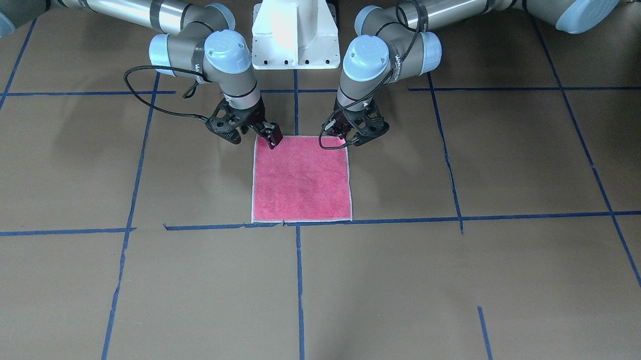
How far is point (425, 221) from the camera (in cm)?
84.9
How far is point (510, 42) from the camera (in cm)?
111.5
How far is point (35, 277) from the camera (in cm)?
75.8
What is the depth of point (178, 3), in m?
0.73
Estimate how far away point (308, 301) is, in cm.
76.1
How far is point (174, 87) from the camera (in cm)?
97.3
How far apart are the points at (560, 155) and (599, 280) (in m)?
0.33
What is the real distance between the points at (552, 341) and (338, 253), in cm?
49.6
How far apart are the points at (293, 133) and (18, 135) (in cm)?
70.5
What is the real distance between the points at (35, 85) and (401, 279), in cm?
110.4
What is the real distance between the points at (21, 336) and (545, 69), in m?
1.50
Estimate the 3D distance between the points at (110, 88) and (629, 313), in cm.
141.0
